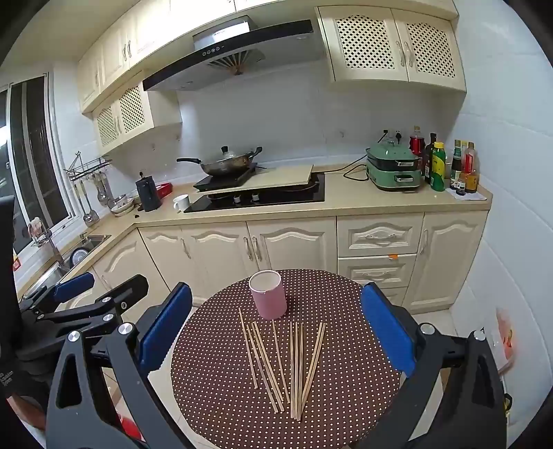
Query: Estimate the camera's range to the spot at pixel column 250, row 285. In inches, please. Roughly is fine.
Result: The spot at pixel column 250, row 285 sits about 20 inches away.
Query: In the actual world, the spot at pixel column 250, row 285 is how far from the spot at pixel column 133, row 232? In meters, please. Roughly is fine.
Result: The distance is about 1.07 meters.
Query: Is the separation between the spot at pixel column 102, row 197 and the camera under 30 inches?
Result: no
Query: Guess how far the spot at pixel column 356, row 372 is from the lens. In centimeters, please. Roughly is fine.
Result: The depth is 34 centimeters.
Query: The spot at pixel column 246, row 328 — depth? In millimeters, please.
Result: Close to 501 millimeters.
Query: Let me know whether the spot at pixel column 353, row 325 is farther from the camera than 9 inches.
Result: yes
